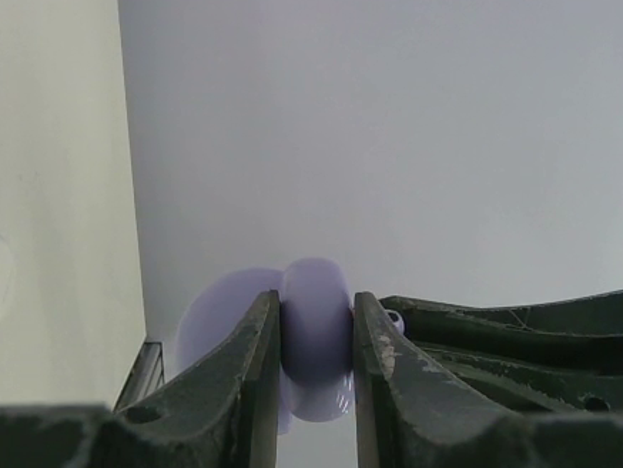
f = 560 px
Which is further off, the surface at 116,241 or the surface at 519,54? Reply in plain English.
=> I think the surface at 519,54.
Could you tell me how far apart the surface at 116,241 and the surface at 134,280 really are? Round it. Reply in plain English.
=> They're about 9 cm apart.
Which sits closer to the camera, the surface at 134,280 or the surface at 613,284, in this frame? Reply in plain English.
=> The surface at 134,280.
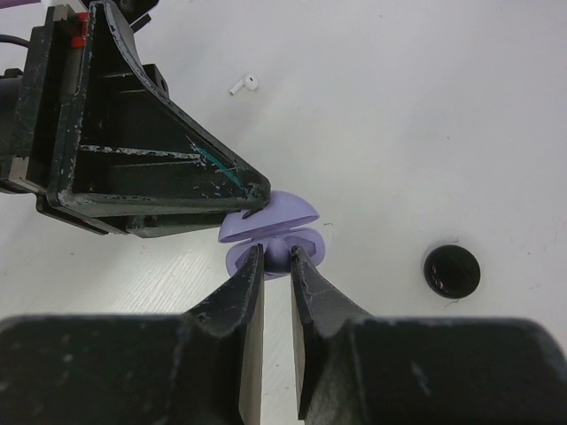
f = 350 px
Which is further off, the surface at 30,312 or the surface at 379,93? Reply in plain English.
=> I think the surface at 379,93.
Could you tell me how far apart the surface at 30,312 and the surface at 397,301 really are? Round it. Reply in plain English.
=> They're about 34 cm apart.
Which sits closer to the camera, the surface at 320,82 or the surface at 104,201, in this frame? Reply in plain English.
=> The surface at 104,201.
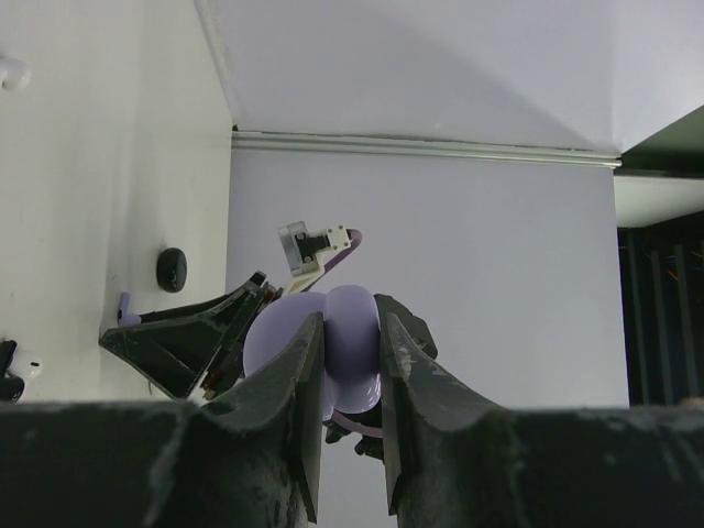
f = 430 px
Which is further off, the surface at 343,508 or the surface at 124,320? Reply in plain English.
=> I think the surface at 343,508.
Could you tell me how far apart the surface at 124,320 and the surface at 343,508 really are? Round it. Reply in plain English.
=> They're about 70 cm apart.
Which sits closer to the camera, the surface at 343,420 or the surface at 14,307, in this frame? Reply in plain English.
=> The surface at 14,307.
